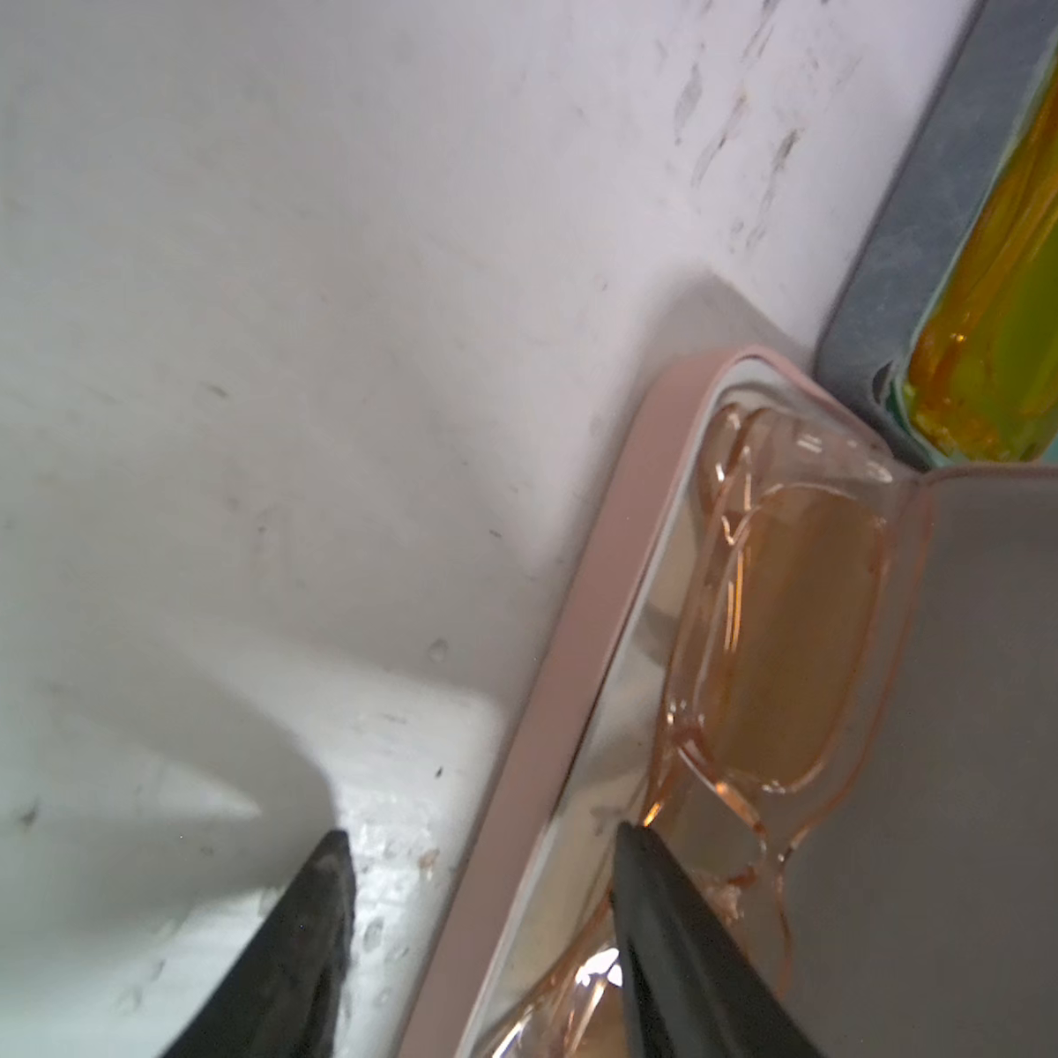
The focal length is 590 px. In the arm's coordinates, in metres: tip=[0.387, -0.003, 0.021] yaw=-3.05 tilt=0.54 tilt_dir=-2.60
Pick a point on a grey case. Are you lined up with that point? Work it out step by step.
Grey case: at (939, 184)
Going straight down, the gripper lands at: (454, 791)
Gap right in the picture ≈ 0.108 m
Gap up in the picture ≈ 0.107 m
Picture right, in the arm's axes = (cos(yaw), sin(yaw)) = (cos(-3.05), sin(-3.05)) = (-0.996, -0.091)
Picture up, in the arm's axes = (-sin(yaw), cos(yaw)) = (0.091, -0.996)
Move = gap right × picture right + gap up × picture up = 0.108 × (-0.996, -0.091) + 0.107 × (0.091, -0.996) = (-0.098, -0.116) m
Target = tip + move = (0.387, -0.003) + (-0.098, -0.116) = (0.289, -0.119) m
Length of the move = √((-0.098)² + (-0.116)²) = 0.152 m
Lined up (within 0.02 m)? 0.152 ≥ 0.02, so no
